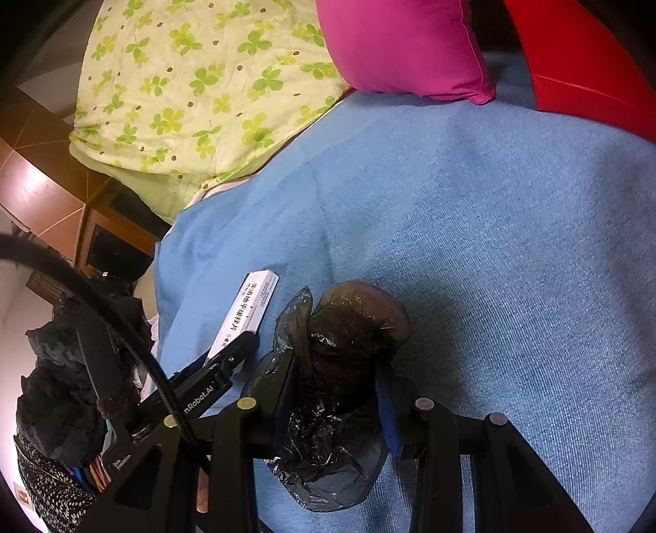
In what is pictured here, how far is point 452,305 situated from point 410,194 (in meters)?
0.094

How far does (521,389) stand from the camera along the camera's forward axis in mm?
85

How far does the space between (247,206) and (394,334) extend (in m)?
0.430

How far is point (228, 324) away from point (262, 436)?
182mm

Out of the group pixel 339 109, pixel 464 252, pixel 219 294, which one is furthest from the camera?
pixel 339 109

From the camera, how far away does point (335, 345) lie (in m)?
0.105

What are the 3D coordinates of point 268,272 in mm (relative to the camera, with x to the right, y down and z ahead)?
(-62, -16, 240)

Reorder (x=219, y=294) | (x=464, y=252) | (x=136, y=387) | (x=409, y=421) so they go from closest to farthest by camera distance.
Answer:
(x=409, y=421)
(x=464, y=252)
(x=219, y=294)
(x=136, y=387)

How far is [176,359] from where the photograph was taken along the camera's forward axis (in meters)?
0.373

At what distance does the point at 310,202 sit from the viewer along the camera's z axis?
267 mm

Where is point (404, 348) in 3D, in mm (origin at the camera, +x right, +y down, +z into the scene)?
(40, 33, 133)

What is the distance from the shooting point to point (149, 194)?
0.765m

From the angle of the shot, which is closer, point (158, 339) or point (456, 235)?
point (456, 235)

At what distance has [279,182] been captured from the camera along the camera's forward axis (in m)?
0.380

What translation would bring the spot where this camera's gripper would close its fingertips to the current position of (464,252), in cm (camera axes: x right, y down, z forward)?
(7.7, -5.8, 0.4)

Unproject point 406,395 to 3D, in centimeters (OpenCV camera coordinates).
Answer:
(2.7, 3.8, 8.1)

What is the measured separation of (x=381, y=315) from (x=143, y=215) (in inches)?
43.25

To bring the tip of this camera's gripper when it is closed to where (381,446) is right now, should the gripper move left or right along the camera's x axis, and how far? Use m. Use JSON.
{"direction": "right", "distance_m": 0.021}

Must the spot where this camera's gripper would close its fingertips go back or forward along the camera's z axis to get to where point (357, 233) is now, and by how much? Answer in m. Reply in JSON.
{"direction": "forward", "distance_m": 0.064}

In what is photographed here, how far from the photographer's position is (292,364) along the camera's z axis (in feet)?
0.325

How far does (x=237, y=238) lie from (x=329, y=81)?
0.500m

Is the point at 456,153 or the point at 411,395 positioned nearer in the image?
the point at 411,395

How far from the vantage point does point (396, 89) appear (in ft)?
0.884

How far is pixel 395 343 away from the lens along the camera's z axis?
11.1 cm

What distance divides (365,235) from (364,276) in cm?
3.7

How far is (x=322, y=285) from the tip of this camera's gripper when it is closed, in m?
0.075

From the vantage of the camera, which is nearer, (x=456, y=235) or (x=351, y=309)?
(x=351, y=309)
